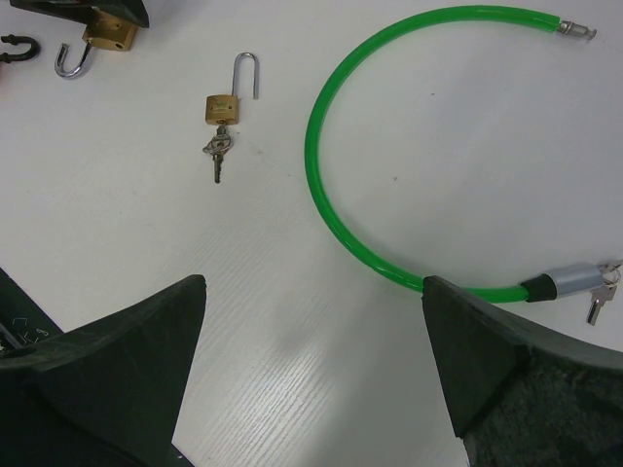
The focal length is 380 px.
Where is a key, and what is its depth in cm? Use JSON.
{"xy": [604, 294], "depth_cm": 30.8}
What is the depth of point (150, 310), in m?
0.104
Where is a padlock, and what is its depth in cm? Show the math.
Location: (221, 107)
Opposite edges: (206, 109), (238, 109)
Size in pixels = 238 - 206 = 32 px
True size ≈ 3.0 cm
Distance = focal length × true size / size in pixels = 380 × 3.0 / 32 = 35.6 cm
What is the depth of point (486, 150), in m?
0.347
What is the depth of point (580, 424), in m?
0.062
